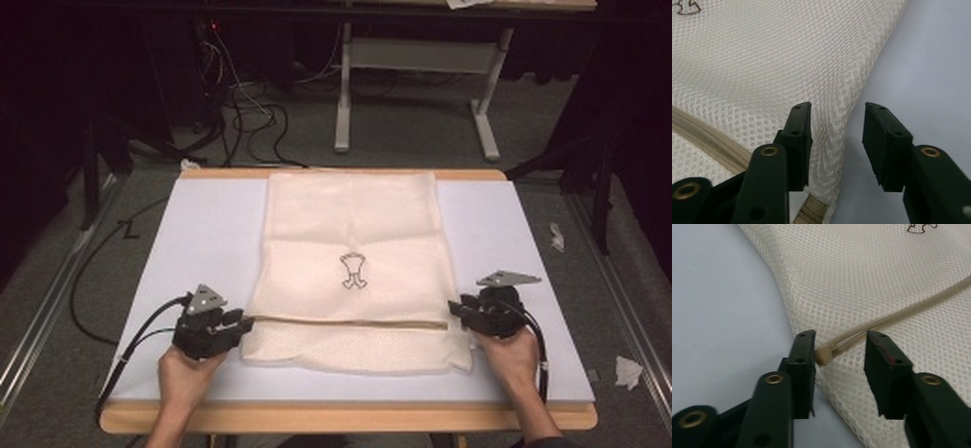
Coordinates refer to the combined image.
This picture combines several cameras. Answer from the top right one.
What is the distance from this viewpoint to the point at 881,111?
0.086 meters

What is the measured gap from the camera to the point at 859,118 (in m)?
0.118

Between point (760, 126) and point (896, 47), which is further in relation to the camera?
point (896, 47)

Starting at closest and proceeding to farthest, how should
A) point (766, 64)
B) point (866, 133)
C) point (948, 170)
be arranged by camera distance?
point (948, 170)
point (866, 133)
point (766, 64)

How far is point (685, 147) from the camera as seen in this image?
107 mm

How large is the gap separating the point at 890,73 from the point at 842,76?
0.044 metres

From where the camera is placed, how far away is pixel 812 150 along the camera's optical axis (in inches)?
3.86

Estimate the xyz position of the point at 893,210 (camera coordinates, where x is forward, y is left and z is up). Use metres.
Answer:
(0.104, -0.037, -0.051)

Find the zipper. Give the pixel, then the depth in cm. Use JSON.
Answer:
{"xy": [682, 124], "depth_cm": 11.3}

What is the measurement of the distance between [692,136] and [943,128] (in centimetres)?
14.3

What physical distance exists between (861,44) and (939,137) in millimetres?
73

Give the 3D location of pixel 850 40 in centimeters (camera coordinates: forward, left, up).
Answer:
(13.7, -1.9, 4.8)

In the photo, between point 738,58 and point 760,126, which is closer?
point 760,126

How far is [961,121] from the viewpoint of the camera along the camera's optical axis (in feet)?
0.400

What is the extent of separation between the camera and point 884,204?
10.6 centimetres

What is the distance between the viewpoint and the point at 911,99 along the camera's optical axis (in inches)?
5.14

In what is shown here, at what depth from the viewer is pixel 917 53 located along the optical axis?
0.146m

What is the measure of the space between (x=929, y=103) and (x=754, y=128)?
0.348 feet
